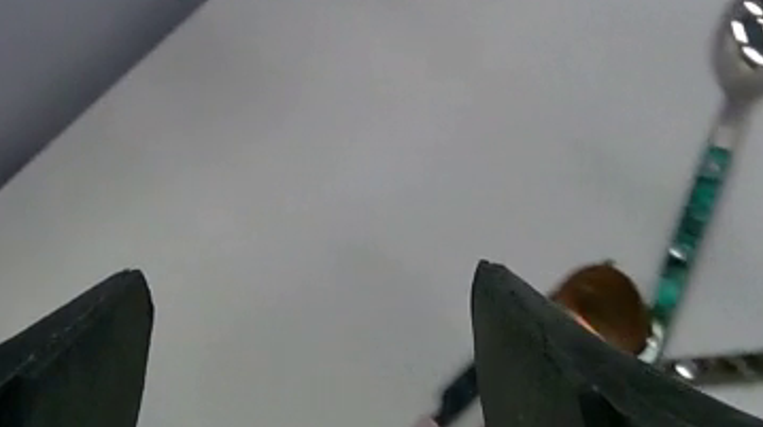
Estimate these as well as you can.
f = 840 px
[request] How far the fingers are from the silver spoon located at 757,28?
a: 590 mm
b: 354 mm
[reply] b
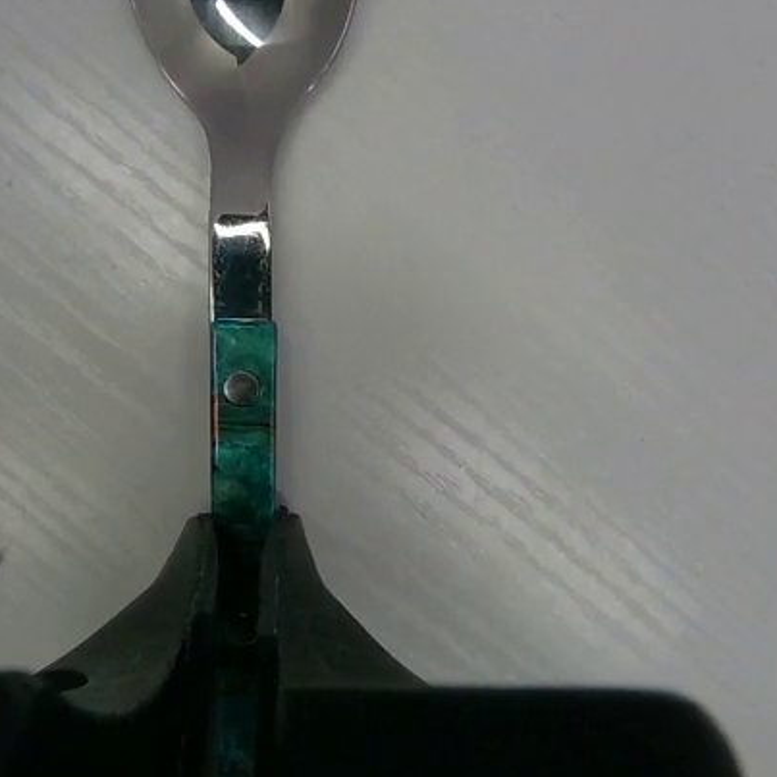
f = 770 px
[request] How far the fingers are from the teal-handled spoon located at 241,392?
a: 109 mm
b: 15 mm
c: 56 mm
d: 29 mm
[reply] d
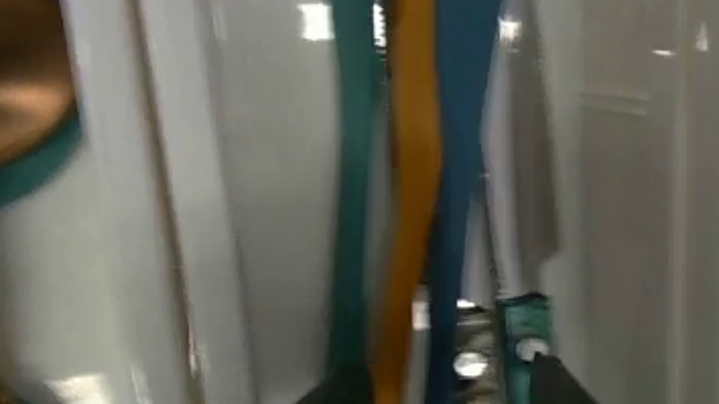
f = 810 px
[request] How far the fingers are from the blue knife located at 474,84?
a: 57 mm
b: 95 mm
c: 34 mm
d: 20 mm
[reply] a
